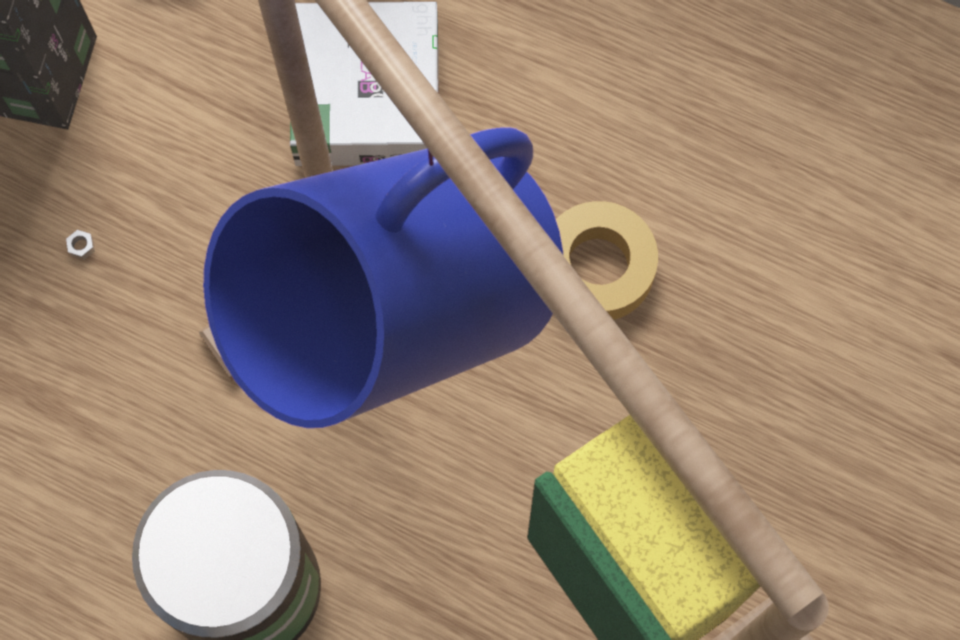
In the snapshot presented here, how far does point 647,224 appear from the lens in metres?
0.909

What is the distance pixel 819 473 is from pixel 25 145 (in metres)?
0.457

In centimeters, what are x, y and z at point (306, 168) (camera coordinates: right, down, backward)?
(-7.6, -6.6, -74.7)

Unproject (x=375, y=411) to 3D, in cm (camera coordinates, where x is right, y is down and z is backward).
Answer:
(-5.4, 4.7, -87.9)

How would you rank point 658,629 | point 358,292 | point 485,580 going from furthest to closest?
point 485,580, point 358,292, point 658,629

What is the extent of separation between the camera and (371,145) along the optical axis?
2.932ft

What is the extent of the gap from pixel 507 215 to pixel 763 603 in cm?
40.7

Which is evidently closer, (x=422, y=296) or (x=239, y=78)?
(x=422, y=296)

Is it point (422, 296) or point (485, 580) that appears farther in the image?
point (485, 580)

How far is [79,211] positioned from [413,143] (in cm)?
18.4

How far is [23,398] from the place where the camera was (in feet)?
2.894

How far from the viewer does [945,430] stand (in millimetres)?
875

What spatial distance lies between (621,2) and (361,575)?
13.68 inches

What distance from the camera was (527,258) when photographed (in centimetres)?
49.0

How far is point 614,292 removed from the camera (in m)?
0.878

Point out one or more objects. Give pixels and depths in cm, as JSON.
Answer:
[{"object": "nut", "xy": [76, 238], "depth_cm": 90.4}]

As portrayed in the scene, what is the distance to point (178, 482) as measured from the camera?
2.492 feet

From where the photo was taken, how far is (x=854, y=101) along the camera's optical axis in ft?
3.052
